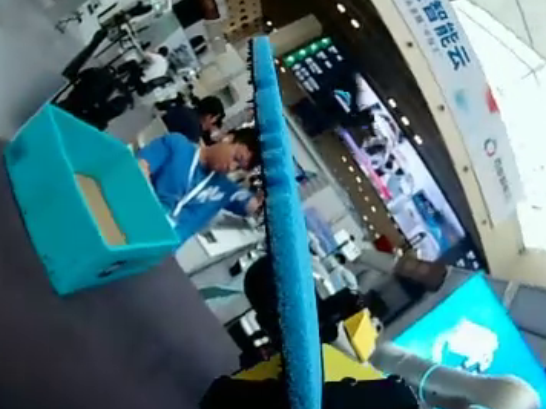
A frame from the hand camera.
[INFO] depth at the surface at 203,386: 66 centimeters
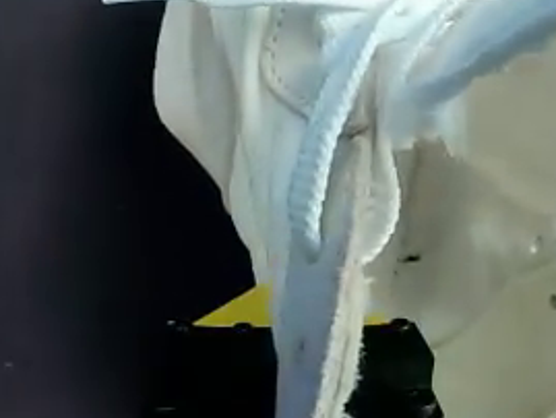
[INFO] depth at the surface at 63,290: 19 centimeters
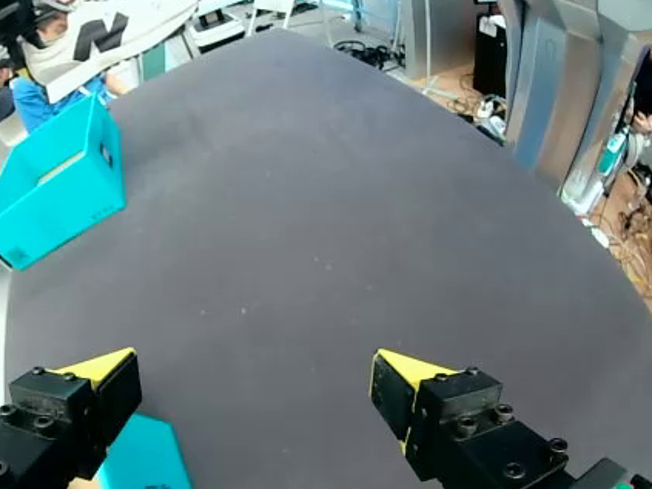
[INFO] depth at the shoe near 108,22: 30 centimeters
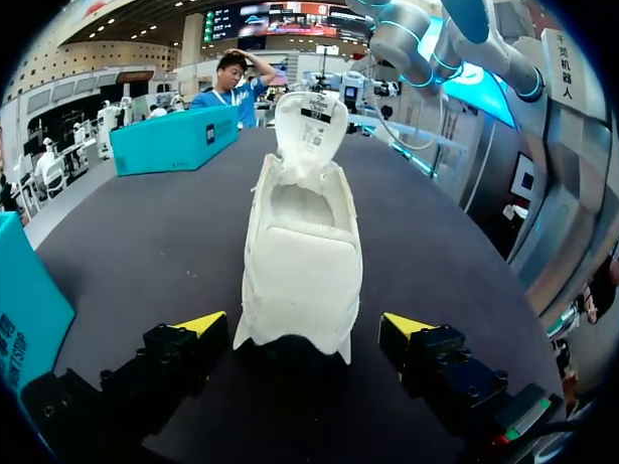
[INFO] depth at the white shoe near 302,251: 8 centimeters
